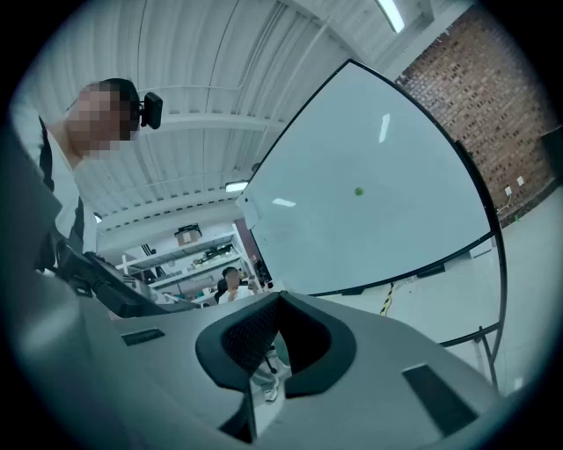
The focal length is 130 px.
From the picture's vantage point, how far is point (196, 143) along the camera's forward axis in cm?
160.4

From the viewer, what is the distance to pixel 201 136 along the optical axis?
60.73 inches

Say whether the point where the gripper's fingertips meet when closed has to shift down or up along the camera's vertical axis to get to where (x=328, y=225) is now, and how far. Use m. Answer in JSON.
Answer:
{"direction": "up", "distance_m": 0.046}

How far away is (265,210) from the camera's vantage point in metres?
0.915

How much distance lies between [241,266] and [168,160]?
225.2cm

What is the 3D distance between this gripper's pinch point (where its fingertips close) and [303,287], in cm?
75.7

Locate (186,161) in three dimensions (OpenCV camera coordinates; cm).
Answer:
(-153.2, -102.2, 177.2)

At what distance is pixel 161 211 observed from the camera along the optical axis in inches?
89.21

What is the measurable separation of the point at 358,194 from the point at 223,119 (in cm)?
179.3

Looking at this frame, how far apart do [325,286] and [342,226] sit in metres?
0.336

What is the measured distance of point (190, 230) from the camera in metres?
2.130

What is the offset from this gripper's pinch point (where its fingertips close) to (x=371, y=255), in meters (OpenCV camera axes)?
(0.377, 0.076, 0.368)

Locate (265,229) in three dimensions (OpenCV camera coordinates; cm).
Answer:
(-11.5, 4.2, 94.7)

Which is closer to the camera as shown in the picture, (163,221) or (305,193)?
(305,193)

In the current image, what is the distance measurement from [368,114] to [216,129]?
6.510ft

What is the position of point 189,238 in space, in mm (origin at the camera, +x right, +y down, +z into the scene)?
(-1613, 258, 2058)

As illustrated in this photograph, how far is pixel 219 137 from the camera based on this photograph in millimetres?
1721

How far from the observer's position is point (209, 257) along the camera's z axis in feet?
7.106

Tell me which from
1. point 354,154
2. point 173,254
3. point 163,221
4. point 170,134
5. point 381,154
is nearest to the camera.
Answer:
point 381,154

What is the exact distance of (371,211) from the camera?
45.7 centimetres

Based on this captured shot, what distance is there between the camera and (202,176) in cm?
225.9

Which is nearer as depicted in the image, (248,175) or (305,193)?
(305,193)

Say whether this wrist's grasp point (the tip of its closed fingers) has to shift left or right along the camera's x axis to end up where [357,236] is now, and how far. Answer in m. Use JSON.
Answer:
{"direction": "right", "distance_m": 0.328}

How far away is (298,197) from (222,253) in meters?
2.116

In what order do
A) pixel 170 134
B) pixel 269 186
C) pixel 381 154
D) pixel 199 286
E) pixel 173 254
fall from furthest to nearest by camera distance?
1. pixel 199 286
2. pixel 173 254
3. pixel 170 134
4. pixel 269 186
5. pixel 381 154

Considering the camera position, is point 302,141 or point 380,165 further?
point 302,141

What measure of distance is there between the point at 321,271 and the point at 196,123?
1.954m
